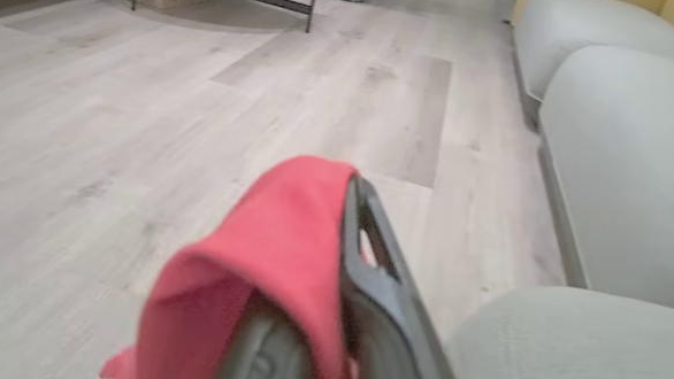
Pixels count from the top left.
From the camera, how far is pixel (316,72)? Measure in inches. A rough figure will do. 80 inches
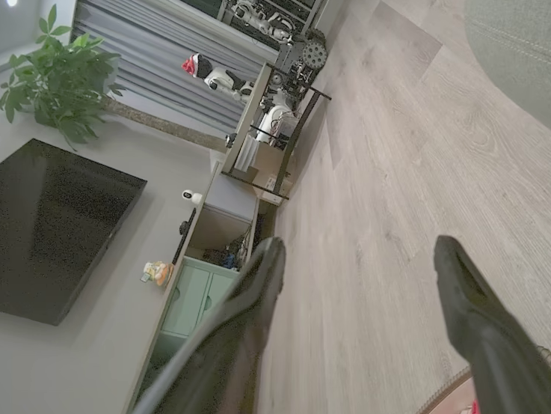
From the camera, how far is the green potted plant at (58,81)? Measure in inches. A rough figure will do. 139 inches
